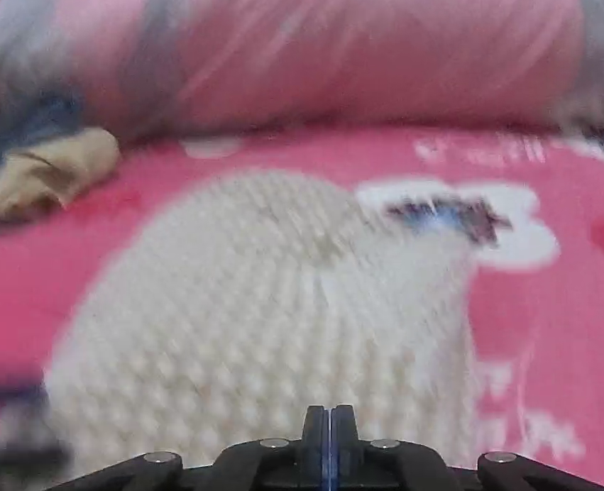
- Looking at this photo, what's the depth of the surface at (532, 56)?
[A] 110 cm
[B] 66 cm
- [B] 66 cm
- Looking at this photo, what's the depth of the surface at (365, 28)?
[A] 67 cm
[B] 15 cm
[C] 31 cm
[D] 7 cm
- [A] 67 cm
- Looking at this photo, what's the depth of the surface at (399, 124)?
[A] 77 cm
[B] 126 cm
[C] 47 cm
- [A] 77 cm
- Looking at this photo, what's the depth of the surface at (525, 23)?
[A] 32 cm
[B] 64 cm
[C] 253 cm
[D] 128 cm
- [B] 64 cm
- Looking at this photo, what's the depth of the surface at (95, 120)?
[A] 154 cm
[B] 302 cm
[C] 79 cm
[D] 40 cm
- [C] 79 cm
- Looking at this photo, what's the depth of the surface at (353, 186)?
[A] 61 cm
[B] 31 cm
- [A] 61 cm
